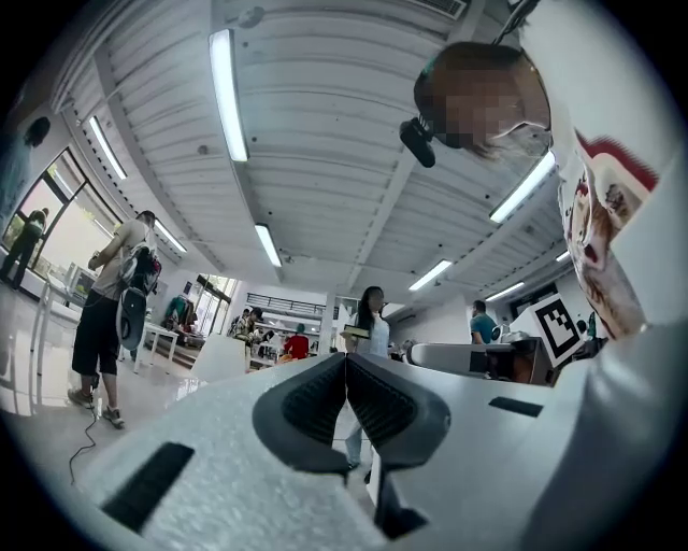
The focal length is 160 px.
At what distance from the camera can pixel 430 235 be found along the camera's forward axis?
8.273 ft

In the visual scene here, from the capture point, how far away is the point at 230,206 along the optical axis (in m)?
2.27

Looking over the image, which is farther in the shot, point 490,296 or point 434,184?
point 490,296

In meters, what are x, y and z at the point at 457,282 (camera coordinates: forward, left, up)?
(3.566, -2.835, -0.208)

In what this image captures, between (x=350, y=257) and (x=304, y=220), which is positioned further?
(x=350, y=257)

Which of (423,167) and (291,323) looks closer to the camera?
(423,167)

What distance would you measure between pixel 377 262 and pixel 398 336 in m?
4.24

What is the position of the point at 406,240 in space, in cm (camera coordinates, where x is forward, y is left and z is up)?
(271.1, -110.8, 59.2)

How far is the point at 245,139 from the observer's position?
1.11 m

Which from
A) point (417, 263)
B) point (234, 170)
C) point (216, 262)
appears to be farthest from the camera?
point (216, 262)

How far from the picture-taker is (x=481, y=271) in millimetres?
3255

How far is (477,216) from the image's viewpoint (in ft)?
6.60

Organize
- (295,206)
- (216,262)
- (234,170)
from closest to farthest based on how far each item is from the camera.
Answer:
(234,170), (295,206), (216,262)

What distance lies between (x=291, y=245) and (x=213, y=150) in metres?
2.11

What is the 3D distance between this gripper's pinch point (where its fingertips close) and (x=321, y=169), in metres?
2.12

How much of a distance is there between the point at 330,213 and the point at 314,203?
0.28m

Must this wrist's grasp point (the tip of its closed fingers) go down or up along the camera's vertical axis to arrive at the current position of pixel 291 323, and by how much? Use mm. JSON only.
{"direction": "down", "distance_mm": 1179}

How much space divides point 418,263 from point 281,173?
9.842ft

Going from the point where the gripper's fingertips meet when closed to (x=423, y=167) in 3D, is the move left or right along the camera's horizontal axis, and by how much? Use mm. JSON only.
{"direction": "right", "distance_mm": 911}

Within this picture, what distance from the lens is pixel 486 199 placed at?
172.3 cm

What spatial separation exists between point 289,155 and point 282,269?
9.819 ft

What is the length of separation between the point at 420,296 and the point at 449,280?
1.15 metres

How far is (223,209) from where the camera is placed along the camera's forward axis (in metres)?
2.33

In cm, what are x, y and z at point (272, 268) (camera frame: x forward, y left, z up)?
(407.5, 187.9, 15.0)

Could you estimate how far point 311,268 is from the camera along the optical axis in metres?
3.92

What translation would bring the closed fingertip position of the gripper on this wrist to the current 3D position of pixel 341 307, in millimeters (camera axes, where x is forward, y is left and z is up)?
(5345, 91, -1075)

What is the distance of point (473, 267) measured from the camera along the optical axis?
314.7 centimetres
